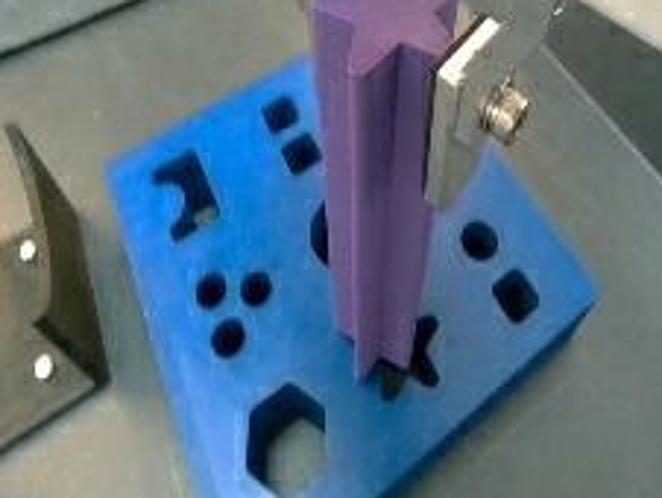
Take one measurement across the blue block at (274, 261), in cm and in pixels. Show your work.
Physical size ≈ 23.5 cm
Edges: (172, 130), (427, 458)
Size in the image = sqrt((427 - 172)^2 + (458 - 130)^2) = 415 px
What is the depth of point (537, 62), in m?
0.419
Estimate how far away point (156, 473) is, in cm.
27.2
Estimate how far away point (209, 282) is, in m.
0.276
